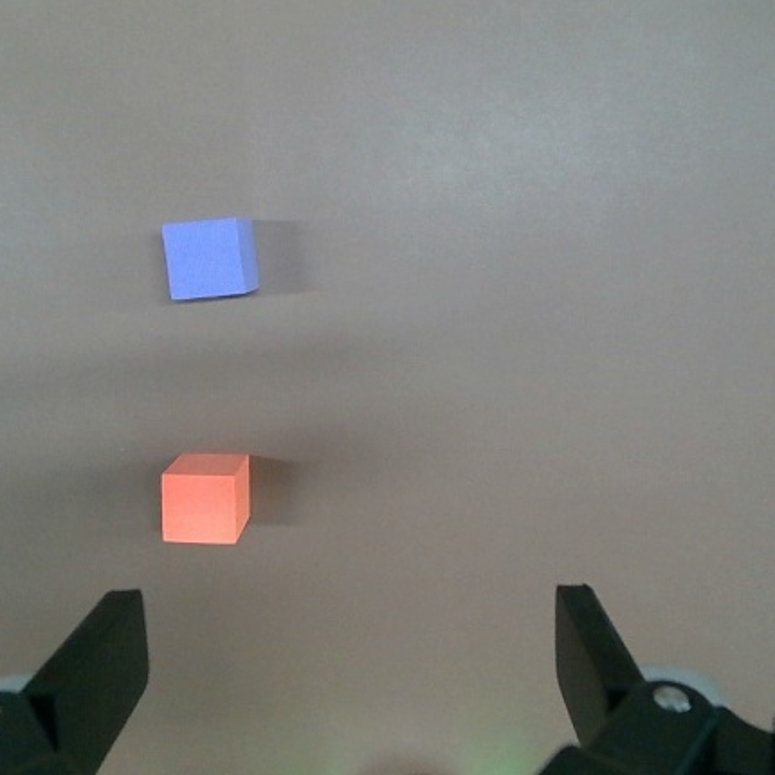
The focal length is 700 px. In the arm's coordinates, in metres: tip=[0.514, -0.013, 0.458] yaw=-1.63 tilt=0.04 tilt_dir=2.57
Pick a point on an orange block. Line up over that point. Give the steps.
Orange block: pixel (202, 485)
Where the gripper would land: (389, 336)
Offset right in the picture ≈ -0.157 m
Offset up in the picture ≈ -0.114 m
Picture right, in the arm's axes = (cos(yaw), sin(yaw)) = (cos(-1.63), sin(-1.63)) = (-0.059, -0.998)
Picture up, in the arm's axes = (-sin(yaw), cos(yaw)) = (0.998, -0.059)
Move = offset right × picture right + offset up × picture up = -0.157 × (-0.059, -0.998) + (-0.114) × (0.998, -0.059) = (-0.105, 0.163) m
Target = tip + move = (0.514, -0.013) + (-0.105, 0.163) = (0.409, 0.150) m
Distance to move = √((-0.105)² + 0.163²) = 0.194 m
Lined up before the move (within 0.02 m)? 0.194 ≥ 0.02, so no
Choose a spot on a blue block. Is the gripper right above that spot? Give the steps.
Blue block: pixel (209, 253)
Where the gripper would land: (389, 336)
Offset right in the picture ≈ -0.139 m
Offset up in the picture ≈ 0.077 m
Picture right, in the arm's axes = (cos(yaw), sin(yaw)) = (cos(-1.63), sin(-1.63)) = (-0.059, -0.998)
Picture up, in the arm's axes = (-sin(yaw), cos(yaw)) = (0.998, -0.059)
Move = offset right × picture right + offset up × picture up = -0.139 × (-0.059, -0.998) + 0.077 × (0.998, -0.059) = (0.085, 0.134) m
Target = tip + move = (0.514, -0.013) + (0.085, 0.134) = (0.599, 0.121) m
Distance to move = √(0.085² + 0.134²) = 0.159 m
Lined up (within 0.02 m)? 0.159 ≥ 0.02, so no
